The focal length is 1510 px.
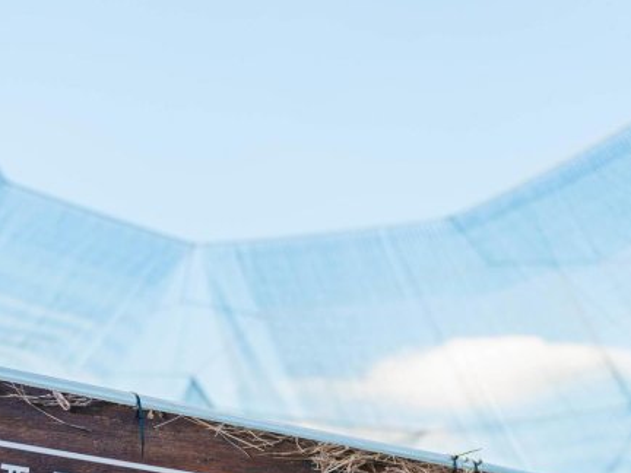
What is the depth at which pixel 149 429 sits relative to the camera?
97.9 inches

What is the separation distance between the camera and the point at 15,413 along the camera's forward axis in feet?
7.62

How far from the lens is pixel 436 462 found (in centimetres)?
289

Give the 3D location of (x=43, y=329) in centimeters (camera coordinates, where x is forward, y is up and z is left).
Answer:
(683, -42, 124)

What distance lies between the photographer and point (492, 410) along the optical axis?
696 centimetres

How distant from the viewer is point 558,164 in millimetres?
6487

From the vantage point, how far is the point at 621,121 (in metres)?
6.65

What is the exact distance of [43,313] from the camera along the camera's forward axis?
6.75 meters

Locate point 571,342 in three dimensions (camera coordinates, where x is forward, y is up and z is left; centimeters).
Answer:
(679, -47, -112)

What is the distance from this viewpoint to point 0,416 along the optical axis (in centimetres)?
230

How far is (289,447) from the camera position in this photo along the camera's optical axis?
105 inches

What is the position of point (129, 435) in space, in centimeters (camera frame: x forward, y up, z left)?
(246, -33, 30)
